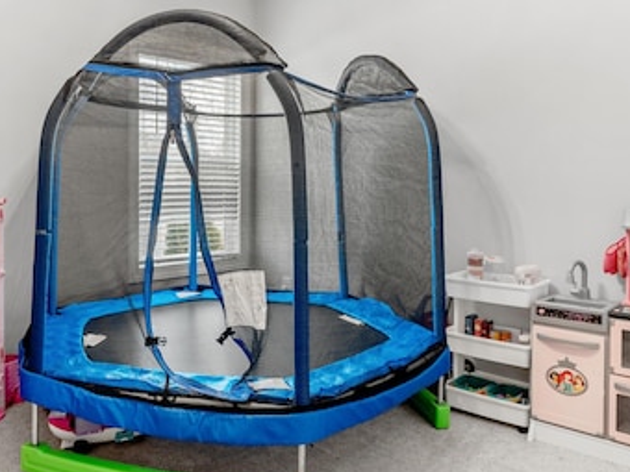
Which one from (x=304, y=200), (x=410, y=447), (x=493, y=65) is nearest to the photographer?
(x=304, y=200)

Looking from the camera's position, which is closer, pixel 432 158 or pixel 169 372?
pixel 169 372

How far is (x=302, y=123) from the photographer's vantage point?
7.48 ft

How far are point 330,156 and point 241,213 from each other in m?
0.51

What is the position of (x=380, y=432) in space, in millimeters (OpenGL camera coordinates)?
(316, -984, -3014)

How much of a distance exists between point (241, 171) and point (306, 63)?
206cm

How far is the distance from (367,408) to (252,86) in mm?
1473

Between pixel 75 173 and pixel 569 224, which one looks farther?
pixel 569 224

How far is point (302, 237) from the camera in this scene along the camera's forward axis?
2271mm

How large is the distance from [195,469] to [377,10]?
3.10m

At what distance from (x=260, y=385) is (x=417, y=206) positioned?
137 cm

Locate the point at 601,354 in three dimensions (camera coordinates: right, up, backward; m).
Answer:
(1.30, -0.54, -2.84)

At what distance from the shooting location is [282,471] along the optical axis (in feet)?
8.29

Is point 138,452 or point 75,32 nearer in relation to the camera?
point 138,452

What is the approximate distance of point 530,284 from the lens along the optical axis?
3172 mm

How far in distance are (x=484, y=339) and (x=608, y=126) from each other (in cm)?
128

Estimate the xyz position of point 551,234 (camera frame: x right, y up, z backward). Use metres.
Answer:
(1.28, 0.02, -3.31)

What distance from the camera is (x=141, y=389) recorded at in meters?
2.27

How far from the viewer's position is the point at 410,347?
9.41 ft

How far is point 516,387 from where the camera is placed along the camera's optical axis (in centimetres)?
337

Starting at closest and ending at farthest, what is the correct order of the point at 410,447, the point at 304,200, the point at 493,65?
1. the point at 304,200
2. the point at 410,447
3. the point at 493,65

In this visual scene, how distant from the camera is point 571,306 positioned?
2.93m

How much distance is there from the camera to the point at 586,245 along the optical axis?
3187 millimetres
